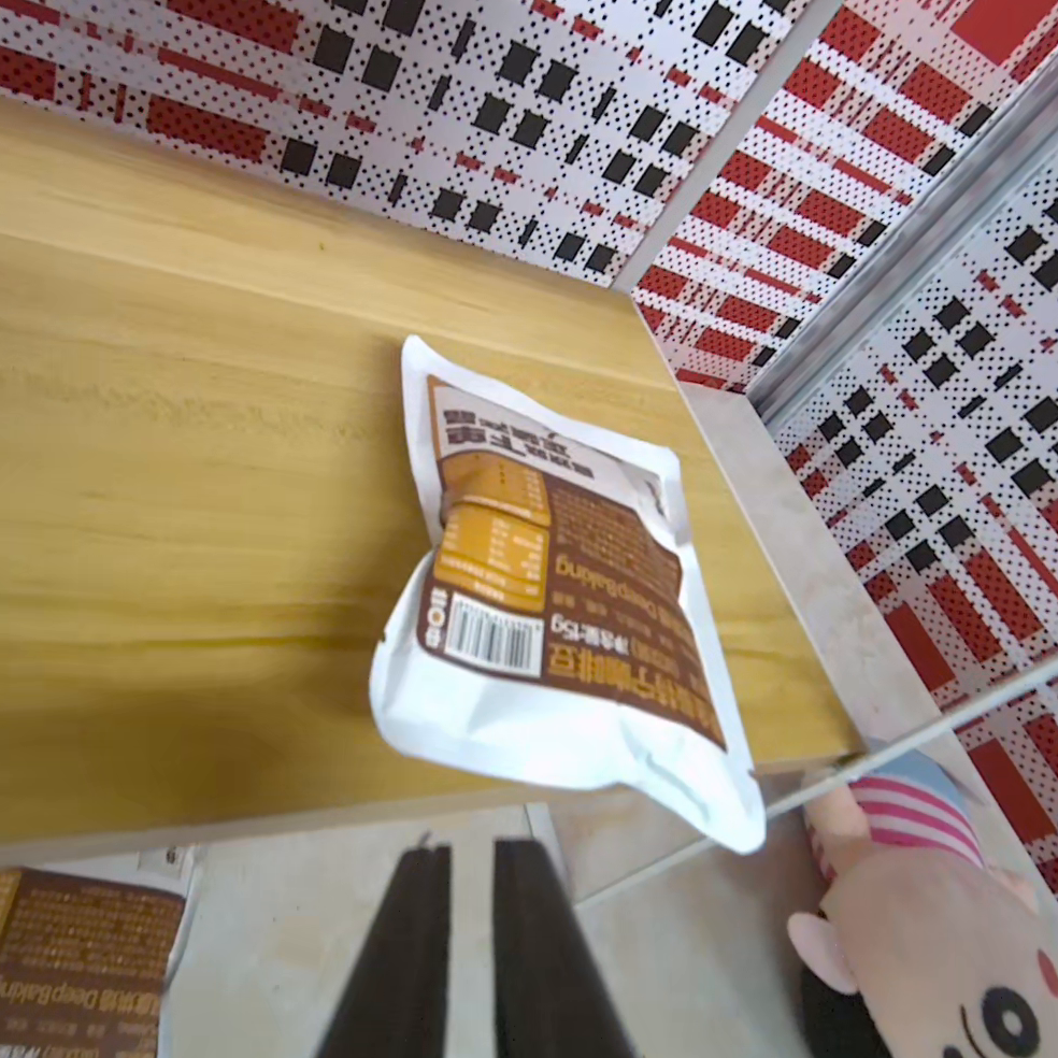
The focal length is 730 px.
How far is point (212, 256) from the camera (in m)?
0.214
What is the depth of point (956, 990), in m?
0.283
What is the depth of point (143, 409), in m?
0.170
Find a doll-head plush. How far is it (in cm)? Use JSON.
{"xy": [947, 1030], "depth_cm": 27.7}
